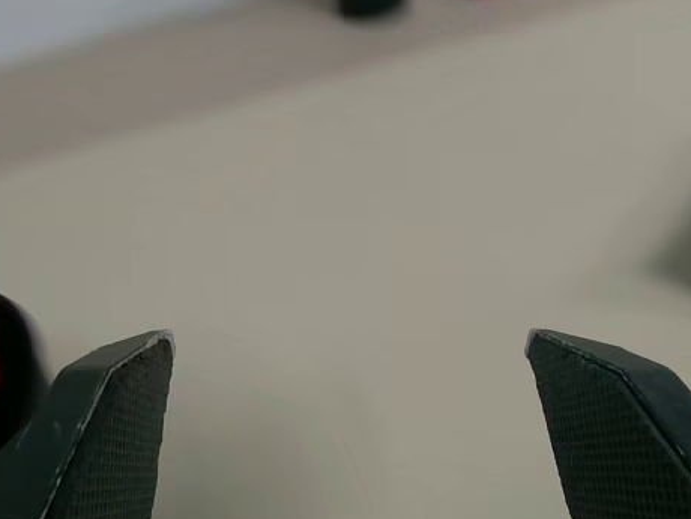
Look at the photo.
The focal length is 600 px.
Query: Please verify whether the lens is less than 10cm from the surface at (666, 268). (Y/N)
Result: N.
Query: How far away from the viewer does the surface at (579, 430) sit? A rough figure will do.
Result: Maybe 9cm.
Query: Give the depth of the surface at (573, 417) relative to the camera. A rough figure will do.
Result: 9cm, roughly.
Query: From where the camera is, is the surface at (583, 452) the more distant one compared to the surface at (57, 430)? (Y/N)
Result: Y.
Query: What's the distance from my viewpoint to the surface at (74, 488)? A rough figure will do.
Result: Around 6cm.
Query: Camera-to-surface at (612, 424) range? A rough figure will do.
Result: It's 8cm away.
Query: Determine the distance from the surface at (74, 488) to the surface at (579, 430). A rough figure will do.
Result: Just about 7cm.
